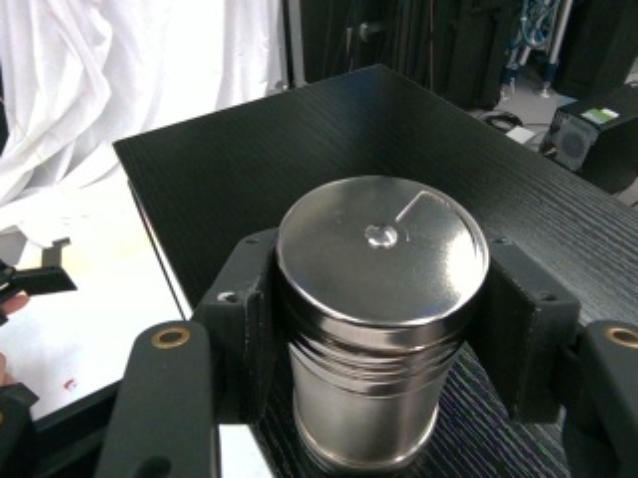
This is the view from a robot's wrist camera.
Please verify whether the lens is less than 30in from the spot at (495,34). no
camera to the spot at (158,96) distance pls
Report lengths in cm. 162.5cm
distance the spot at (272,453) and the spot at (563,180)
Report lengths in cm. 19.4cm
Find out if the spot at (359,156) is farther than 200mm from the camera yes
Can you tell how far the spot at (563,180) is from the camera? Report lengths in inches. 8.7in
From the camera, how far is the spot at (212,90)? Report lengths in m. 1.640m
